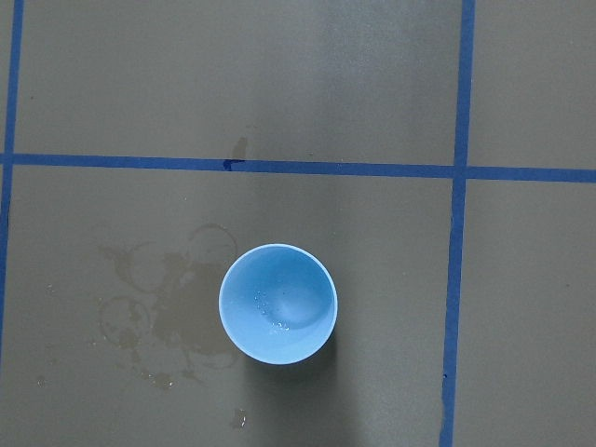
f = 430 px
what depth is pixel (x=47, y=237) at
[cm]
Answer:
Close to 39.0 centimetres.
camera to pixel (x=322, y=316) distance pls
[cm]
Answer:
33.0 centimetres, roughly.
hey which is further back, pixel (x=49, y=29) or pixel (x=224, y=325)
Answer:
Probably pixel (x=49, y=29).
